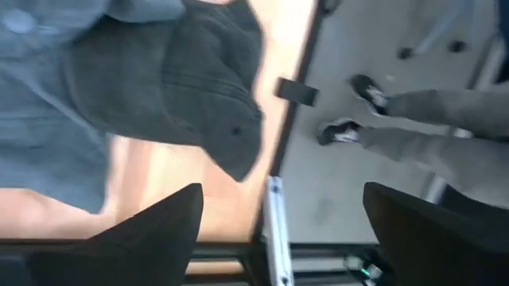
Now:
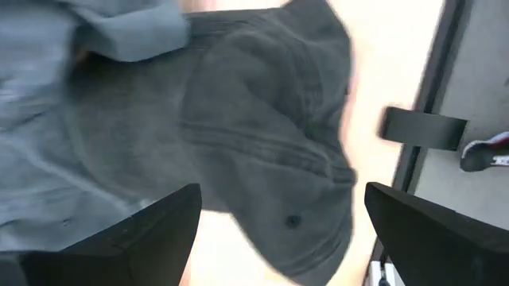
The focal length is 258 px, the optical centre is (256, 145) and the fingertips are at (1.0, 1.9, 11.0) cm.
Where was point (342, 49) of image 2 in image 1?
[257, 40]
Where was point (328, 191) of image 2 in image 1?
[252, 118]
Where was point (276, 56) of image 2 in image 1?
[227, 36]
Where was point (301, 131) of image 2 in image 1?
[241, 80]
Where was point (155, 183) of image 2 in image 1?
[131, 115]
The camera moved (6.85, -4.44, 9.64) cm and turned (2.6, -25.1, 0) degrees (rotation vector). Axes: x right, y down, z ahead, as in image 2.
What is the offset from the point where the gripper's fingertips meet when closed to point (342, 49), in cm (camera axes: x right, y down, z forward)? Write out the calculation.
Match in image 1: (257, 40)
Lens distortion: small
Corrected for the turn = (257, 40) rotated by (-2.6, 25.1, 0) degrees = (377, 43)
Parallax in x = 377 − 342 = 35 px
Pixels from centre = 377 − 256 = 121 px
Depth = (focal length × move right − pixels from centre × move ahead) / parallax = (258 × 6.85 − 121 × 9.64) / 35 = (1767.3 − 1166.44) / 35 = 600.86 / 35 = 17.2 cm
Right of the camera = (x − centre x) × depth / focal length = (342 − 256) × 17.2 / 258 = 5.7 cm
Down from the camera = (y − centre y) × depth / focal length = (49 − 145) × 17.2 / 258 = -6.4 cm
Offset = (right, down, depth) − fingertips = (5.7, -6.4, 17.2) − (1.0, 1.9, 11.0) = (4.7, -8.3, 6.2) cm
Between the fingers? no
